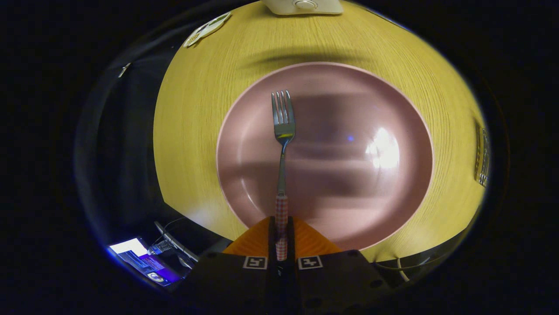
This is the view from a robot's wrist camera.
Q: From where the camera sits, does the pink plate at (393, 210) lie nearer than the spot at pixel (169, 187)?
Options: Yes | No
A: Yes
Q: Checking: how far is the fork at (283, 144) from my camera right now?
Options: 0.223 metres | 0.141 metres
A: 0.141 metres
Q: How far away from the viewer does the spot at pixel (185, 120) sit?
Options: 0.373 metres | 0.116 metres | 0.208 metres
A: 0.208 metres
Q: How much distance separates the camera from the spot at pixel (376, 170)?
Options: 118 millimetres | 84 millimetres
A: 118 millimetres
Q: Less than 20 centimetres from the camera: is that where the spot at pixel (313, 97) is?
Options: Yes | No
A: Yes
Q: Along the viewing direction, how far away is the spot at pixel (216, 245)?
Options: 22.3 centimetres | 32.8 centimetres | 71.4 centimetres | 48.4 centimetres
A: 71.4 centimetres
